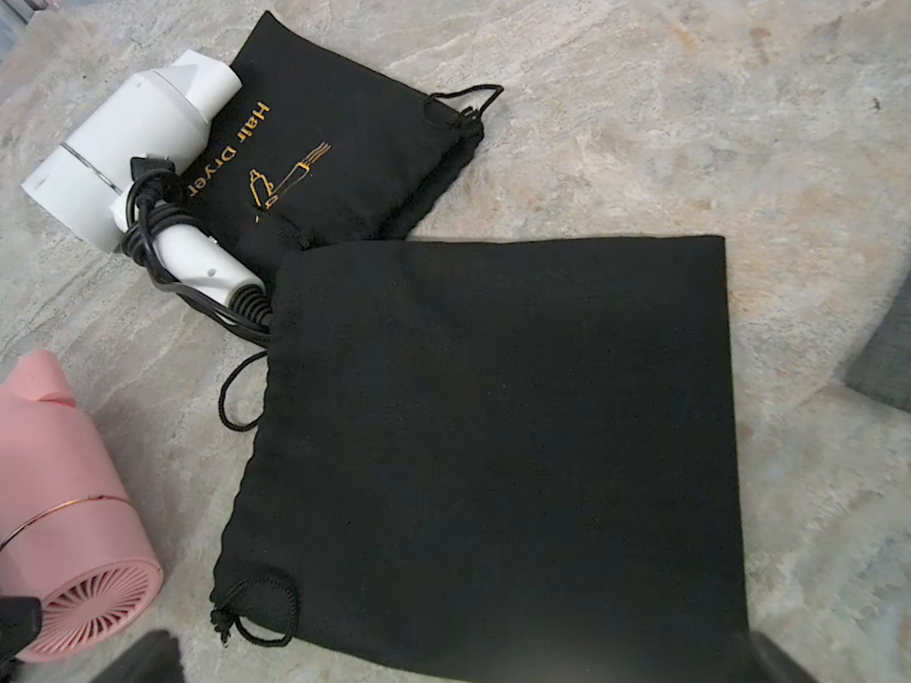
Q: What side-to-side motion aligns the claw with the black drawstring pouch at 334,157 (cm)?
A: Roughly 9.8 centimeters left for the black drawstring pouch at 334,157.
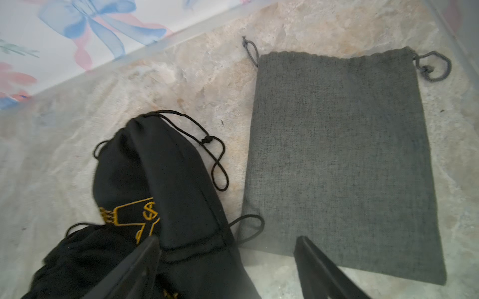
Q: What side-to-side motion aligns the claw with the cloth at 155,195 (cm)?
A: Roughly 6.9 centimeters left for the cloth at 155,195.
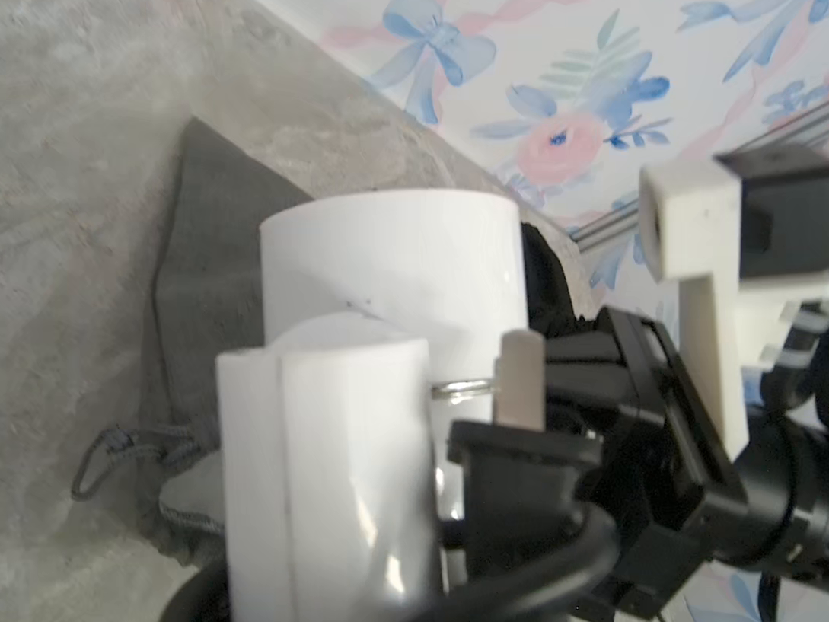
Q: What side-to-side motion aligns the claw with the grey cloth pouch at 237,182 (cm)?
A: Roughly 8.6 centimeters left for the grey cloth pouch at 237,182.
